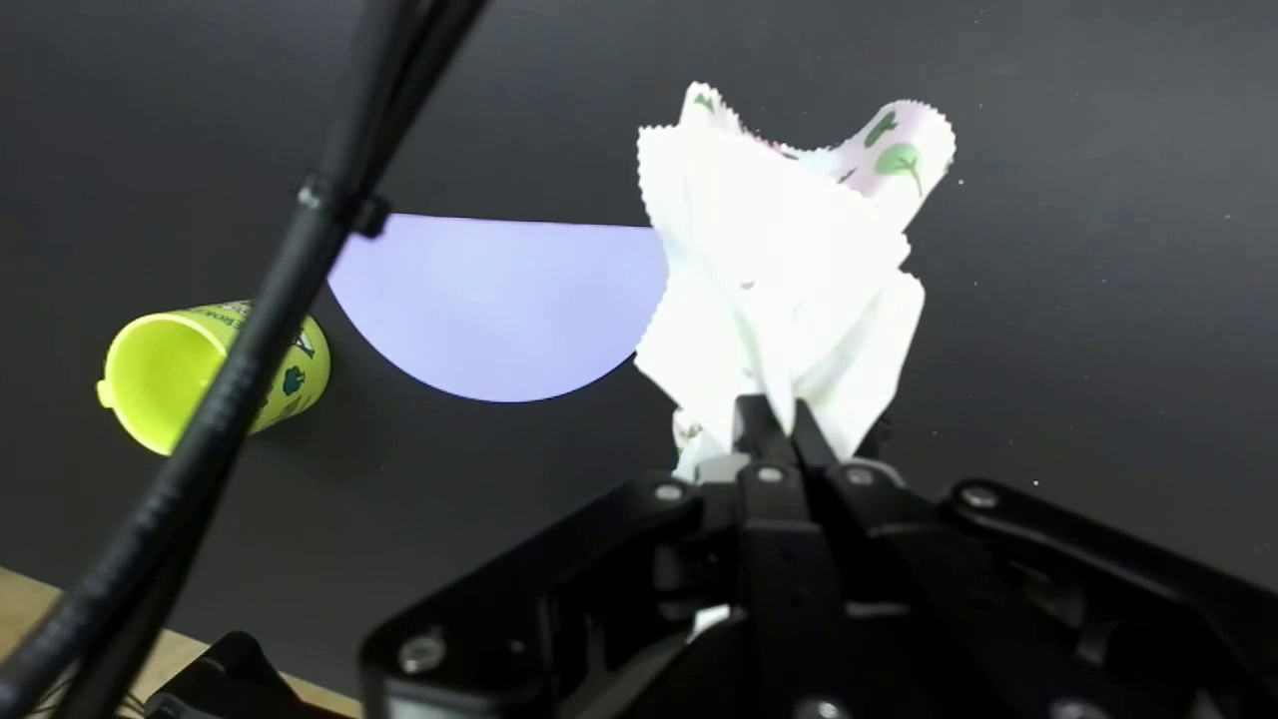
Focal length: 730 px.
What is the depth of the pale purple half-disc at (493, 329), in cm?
49.1
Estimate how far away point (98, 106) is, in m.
0.499
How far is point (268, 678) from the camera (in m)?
0.393
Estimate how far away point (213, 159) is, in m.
0.494
